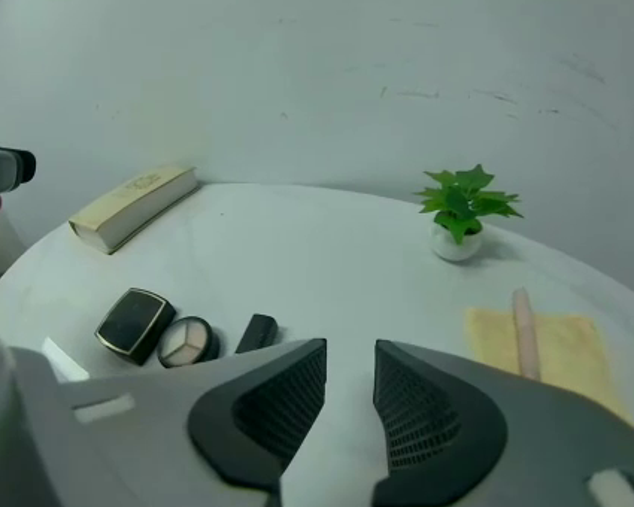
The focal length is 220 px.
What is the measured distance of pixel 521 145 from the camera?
0.26m

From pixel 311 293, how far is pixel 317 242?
0.260ft

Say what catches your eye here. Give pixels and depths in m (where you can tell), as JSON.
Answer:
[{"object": "square compact", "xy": [135, 322]}, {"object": "lipstick", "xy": [254, 334], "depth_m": 0.170}, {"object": "round compact", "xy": [187, 340], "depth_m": 0.174}]

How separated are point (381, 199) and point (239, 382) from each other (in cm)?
34.2

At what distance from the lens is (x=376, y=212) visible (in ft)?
1.06

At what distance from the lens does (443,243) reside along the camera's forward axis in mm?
214

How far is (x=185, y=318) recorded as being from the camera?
0.618 feet

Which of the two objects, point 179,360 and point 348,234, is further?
point 348,234

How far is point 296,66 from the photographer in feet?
0.92

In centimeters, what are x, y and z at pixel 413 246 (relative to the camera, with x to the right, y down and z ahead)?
(11.8, -0.7, 25.8)

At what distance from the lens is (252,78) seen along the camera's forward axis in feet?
1.00

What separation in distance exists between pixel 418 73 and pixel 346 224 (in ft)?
0.81

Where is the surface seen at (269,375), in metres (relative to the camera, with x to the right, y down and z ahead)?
(-0.018, 0.043, 0.076)

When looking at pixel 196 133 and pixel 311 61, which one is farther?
pixel 196 133

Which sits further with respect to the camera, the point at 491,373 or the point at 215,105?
the point at 215,105

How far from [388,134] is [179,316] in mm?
369

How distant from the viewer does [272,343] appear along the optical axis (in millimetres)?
179

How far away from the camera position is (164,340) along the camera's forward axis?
172 millimetres
